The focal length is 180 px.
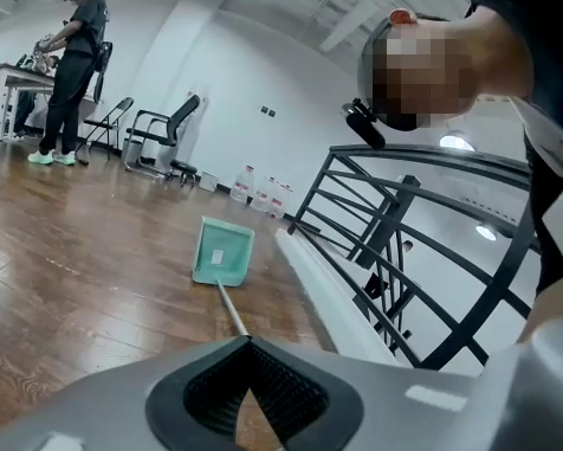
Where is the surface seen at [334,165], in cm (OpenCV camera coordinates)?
(81.7, -93.3, 277.2)

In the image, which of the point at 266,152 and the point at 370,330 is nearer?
the point at 370,330

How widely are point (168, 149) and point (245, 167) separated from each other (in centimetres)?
99.7

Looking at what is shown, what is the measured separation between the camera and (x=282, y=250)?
141.2 cm

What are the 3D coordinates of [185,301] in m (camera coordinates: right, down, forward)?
(-0.306, 0.240, 0.484)

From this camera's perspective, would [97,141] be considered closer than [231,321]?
No

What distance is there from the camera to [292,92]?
2.290 metres

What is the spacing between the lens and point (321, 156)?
269.0 cm

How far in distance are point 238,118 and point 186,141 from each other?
75.7 centimetres

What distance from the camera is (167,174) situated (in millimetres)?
1723

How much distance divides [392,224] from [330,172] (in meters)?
0.749

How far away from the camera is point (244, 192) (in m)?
2.375

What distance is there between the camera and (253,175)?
2439 mm

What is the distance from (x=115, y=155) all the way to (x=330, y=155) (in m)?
2.469

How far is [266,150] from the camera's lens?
247.7 centimetres

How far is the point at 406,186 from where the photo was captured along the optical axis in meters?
0.770

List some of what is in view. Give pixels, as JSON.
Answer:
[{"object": "railing", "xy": [387, 262]}]

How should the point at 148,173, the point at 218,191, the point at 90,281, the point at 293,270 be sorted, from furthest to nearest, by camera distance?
the point at 218,191, the point at 148,173, the point at 293,270, the point at 90,281
